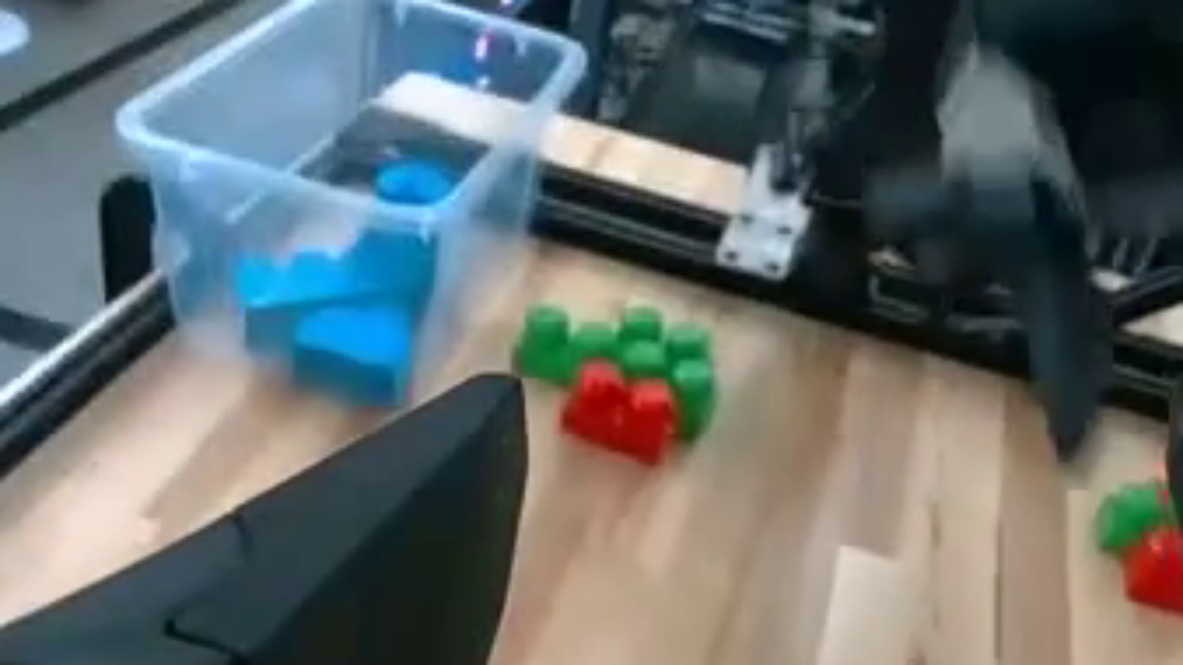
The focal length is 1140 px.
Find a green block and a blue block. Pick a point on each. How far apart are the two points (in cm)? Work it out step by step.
Green block: at (1135, 509), depth ≈ 66.3 cm
Blue block: at (355, 341), depth ≈ 63.4 cm
Difference across the image ≈ 45.8 cm
Depth difference = 66.3 − 63.4 = 2.9 cm
Straight-line distance = √(difference across the image² + depth difference²) = √(45.8² + 2.9²) = 45.9 cm
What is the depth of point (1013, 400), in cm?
77.8
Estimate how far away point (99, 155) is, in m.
2.308
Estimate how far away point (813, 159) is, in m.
0.775
